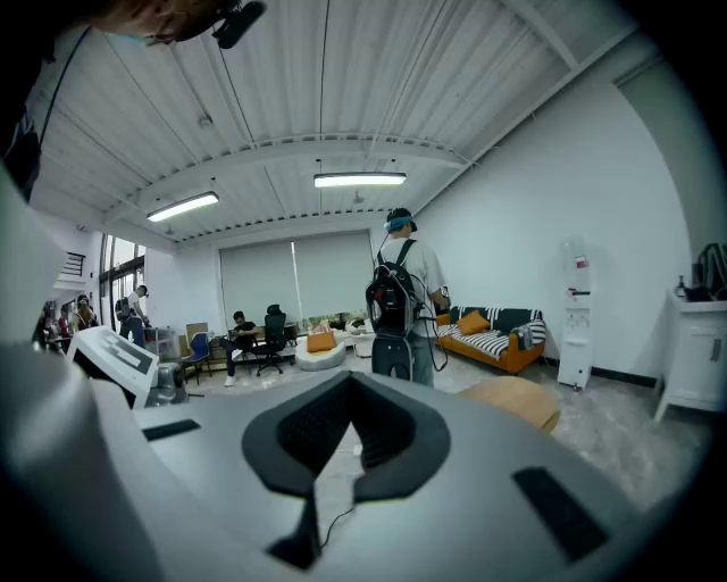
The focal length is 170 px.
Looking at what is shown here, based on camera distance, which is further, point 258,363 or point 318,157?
point 258,363

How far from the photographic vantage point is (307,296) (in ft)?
11.053

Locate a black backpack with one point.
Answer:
[398,294]

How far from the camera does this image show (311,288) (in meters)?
3.390

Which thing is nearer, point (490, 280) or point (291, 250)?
point (490, 280)

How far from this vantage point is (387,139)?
1542 mm

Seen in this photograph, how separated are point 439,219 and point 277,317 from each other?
3.385 m

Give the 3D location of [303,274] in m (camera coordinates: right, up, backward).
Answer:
(-1.054, 0.325, -3.363)

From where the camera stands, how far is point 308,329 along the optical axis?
3.380 metres

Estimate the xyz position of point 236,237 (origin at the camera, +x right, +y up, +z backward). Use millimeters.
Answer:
(-2396, 1080, -2962)

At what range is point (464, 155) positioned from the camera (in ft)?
5.636

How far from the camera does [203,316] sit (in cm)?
277.8

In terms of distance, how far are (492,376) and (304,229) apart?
12.318ft

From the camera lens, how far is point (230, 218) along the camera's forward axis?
2501 millimetres

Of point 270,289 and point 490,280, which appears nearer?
point 490,280

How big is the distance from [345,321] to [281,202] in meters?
2.518

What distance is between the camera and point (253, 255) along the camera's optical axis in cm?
316.4

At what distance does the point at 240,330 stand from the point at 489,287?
12.950 feet
